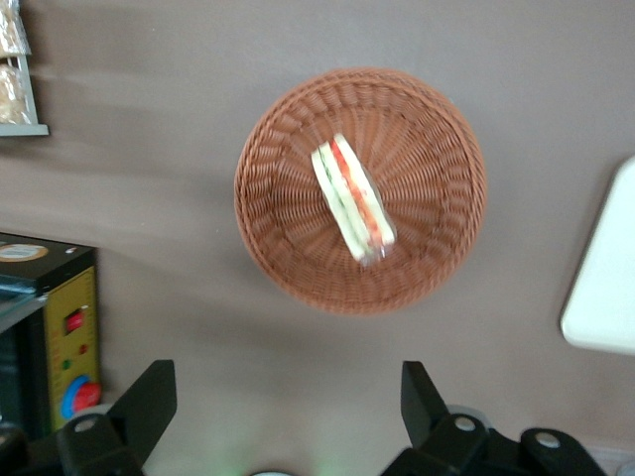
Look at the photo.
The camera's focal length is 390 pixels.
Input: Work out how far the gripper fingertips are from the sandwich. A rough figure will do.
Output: Distance is 269 millimeters.
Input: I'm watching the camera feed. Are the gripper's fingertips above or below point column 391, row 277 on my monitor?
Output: The gripper's fingertips appear below point column 391, row 277 in the image.
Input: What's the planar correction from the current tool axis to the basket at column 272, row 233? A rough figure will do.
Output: 48 millimeters to the left and 8 millimeters up in the tool frame.
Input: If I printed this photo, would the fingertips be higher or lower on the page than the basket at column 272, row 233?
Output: In the photo, the fingertips appear lower than the basket at column 272, row 233.
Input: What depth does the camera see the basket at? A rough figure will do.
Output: It's about 503 millimeters away.
